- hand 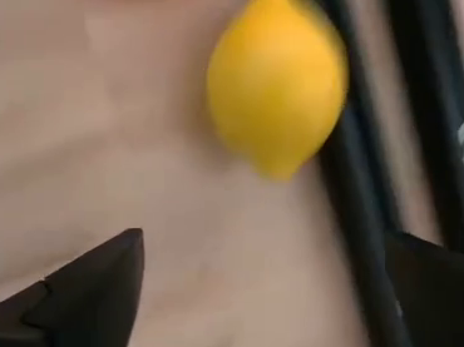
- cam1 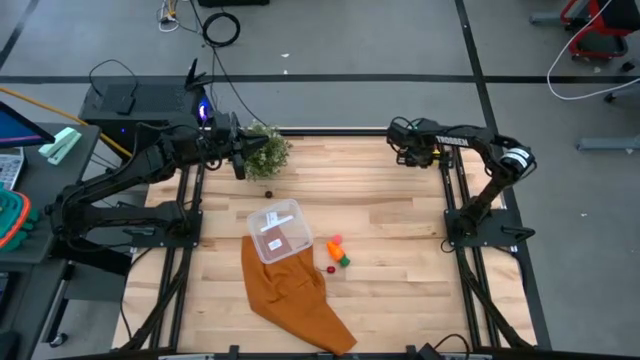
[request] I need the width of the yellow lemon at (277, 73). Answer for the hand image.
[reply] 44 mm
